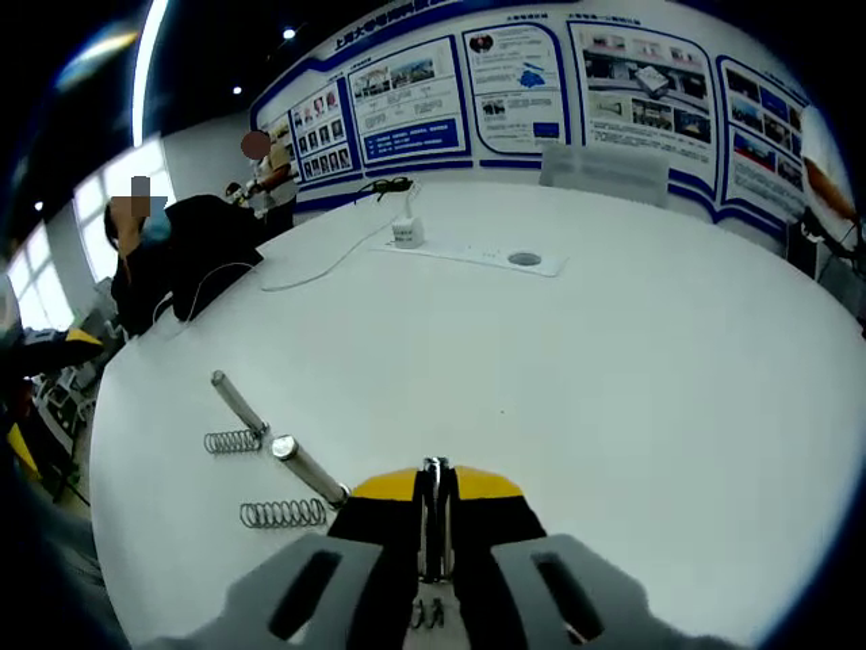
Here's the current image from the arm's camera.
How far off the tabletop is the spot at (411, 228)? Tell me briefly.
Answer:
It's 35 mm up.
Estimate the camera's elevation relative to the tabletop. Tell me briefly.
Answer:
It's 143 mm up.
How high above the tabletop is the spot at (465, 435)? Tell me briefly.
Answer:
It's 0 mm up.
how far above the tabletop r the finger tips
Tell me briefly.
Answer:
The tips are 18 mm up.
